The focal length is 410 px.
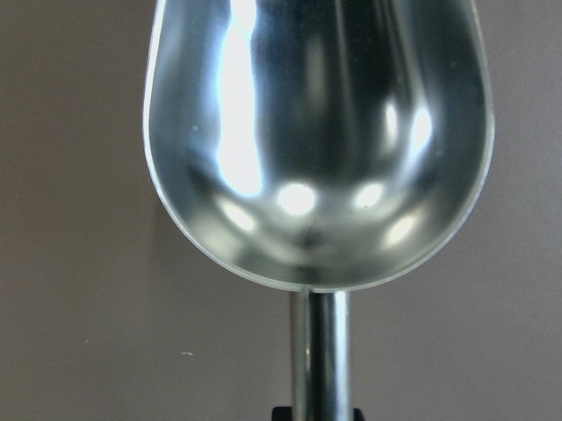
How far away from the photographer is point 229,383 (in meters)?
0.209

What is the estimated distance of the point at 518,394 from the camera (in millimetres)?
206

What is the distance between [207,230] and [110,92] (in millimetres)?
114

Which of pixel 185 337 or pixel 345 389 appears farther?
pixel 185 337

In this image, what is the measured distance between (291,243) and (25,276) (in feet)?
0.525

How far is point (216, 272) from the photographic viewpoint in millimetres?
202

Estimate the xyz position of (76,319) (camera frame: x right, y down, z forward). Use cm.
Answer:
(-10.5, 5.6, 20.7)

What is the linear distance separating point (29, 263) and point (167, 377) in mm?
91

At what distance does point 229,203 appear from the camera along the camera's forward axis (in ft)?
0.394

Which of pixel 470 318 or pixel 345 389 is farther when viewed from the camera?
pixel 470 318

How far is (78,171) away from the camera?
0.648 ft

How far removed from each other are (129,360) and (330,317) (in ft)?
0.470

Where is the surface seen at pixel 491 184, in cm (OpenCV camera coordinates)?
(10.0, -1.2, 19.4)

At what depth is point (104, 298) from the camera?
0.205 metres

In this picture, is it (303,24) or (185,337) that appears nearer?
(303,24)

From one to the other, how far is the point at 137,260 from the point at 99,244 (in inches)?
0.80

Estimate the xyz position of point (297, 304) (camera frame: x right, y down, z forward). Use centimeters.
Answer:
(0.4, 2.7, 11.4)

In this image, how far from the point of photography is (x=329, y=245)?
0.119m

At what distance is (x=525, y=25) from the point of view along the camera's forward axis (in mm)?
185

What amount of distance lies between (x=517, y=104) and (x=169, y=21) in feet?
0.524

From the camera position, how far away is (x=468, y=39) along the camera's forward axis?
0.125 m
